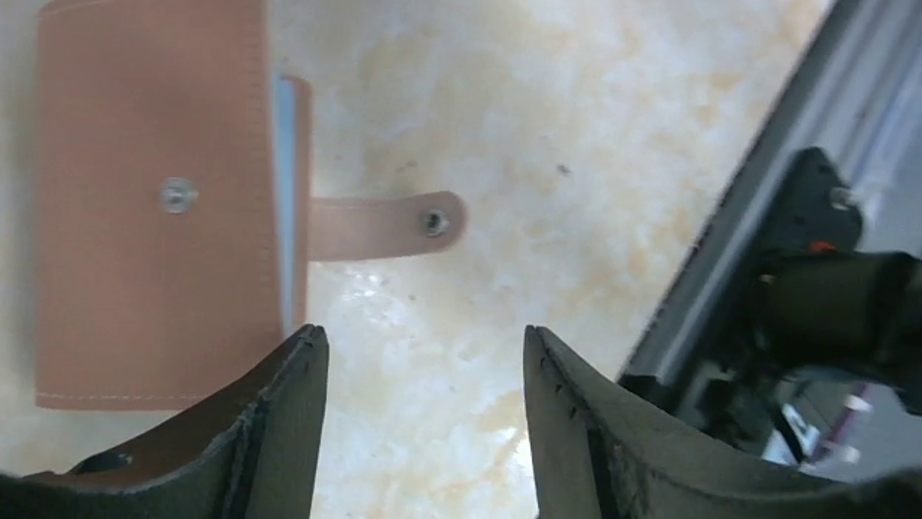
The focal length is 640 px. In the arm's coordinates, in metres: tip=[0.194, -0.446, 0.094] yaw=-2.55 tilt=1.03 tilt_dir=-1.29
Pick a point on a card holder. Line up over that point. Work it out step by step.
Card holder: at (185, 226)
Going straight down, the gripper lands at: (315, 334)
Error right in the image ≈ -0.051 m
Error up in the image ≈ 0.027 m
Image right, in the arm's axes = (cos(yaw), sin(yaw)) = (cos(-2.55), sin(-2.55)) = (-0.830, -0.558)
Image up, in the arm's axes = (-sin(yaw), cos(yaw)) = (0.558, -0.830)
Move = error right * image right + error up * image up = -0.051 * (-0.830, -0.558) + 0.027 * (0.558, -0.830) = (0.057, 0.006) m
Target = tip + move = (0.194, -0.446) + (0.057, 0.006) = (0.251, -0.440) m
Distance to move = sqrt(0.057^2 + 0.006^2) = 0.057 m
Lined up before the move (within 0.02 m)? 0.057 >= 0.02, so no
